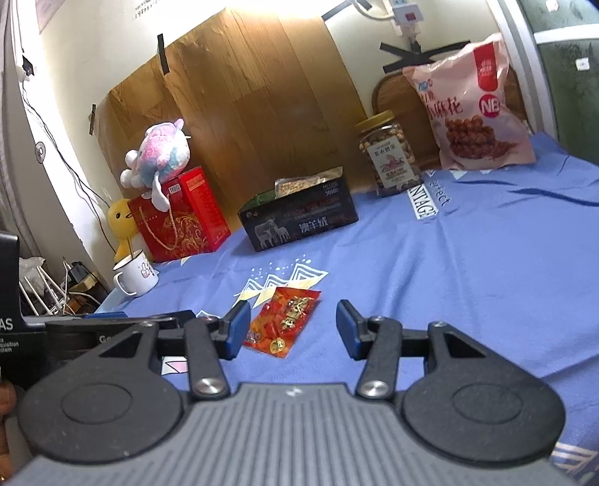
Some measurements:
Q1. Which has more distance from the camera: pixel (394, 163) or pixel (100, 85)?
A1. pixel (100, 85)

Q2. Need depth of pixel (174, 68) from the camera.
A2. 0.567 m

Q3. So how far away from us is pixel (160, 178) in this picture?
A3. 0.573 m

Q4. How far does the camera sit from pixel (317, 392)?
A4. 0.055 m

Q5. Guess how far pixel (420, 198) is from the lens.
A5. 0.434 m

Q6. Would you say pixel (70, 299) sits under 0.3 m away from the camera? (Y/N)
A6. N

